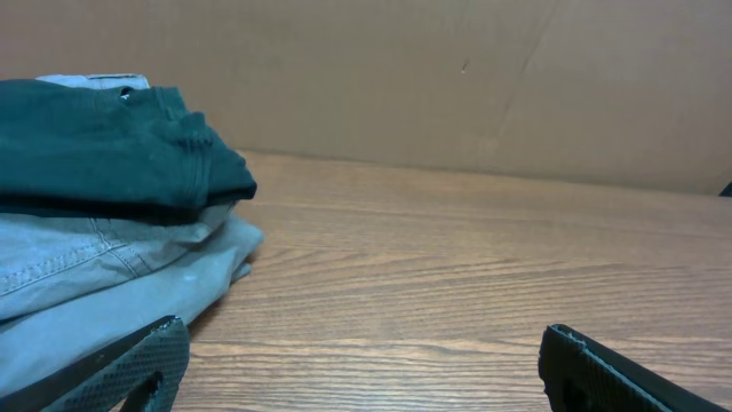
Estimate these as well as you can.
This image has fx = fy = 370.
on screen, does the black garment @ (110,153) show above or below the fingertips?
In the picture, the black garment @ (110,153) is above the fingertips.
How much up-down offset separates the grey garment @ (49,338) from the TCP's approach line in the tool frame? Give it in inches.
To bring the jaws onto the grey garment @ (49,338) vertically in the wrist view, the gripper should travel 3.0 inches down.
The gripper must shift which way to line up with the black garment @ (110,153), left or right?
With the gripper as reference, the black garment @ (110,153) sits to the left.
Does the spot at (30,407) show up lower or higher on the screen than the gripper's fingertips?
The spot at (30,407) is lower in the image.
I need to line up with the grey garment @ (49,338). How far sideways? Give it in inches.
The off-center distance of the grey garment @ (49,338) from the gripper centerline is 6.6 inches left.
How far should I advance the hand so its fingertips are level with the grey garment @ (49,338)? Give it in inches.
Only counting the approach direction, the grey garment @ (49,338) is forward of the fingertip plane by 2.9 inches.
